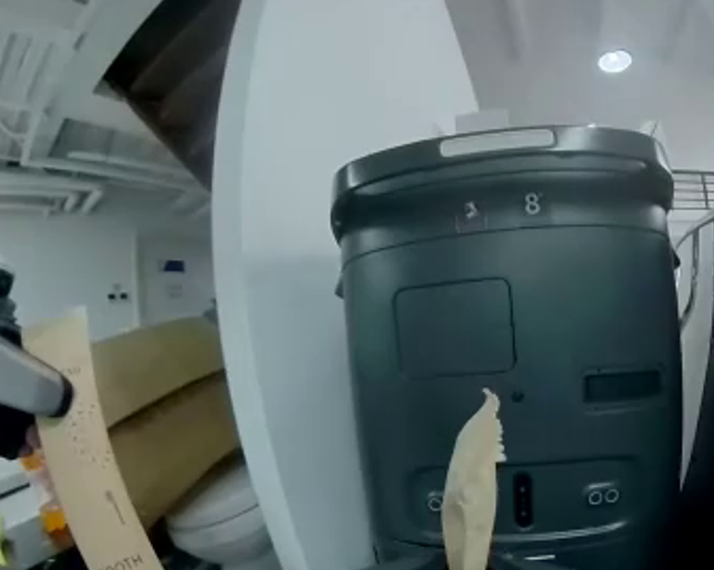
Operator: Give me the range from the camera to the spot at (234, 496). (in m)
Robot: Looks like 0.740 metres.
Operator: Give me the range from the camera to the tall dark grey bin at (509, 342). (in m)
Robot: Looks like 0.371 metres.
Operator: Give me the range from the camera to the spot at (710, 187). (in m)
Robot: Looks like 3.515 metres.
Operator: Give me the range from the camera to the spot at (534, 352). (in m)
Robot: Looks like 0.356 metres.
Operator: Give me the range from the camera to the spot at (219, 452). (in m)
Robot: Looks like 0.830 metres.
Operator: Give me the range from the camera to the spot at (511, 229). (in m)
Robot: Looks like 0.393 metres.
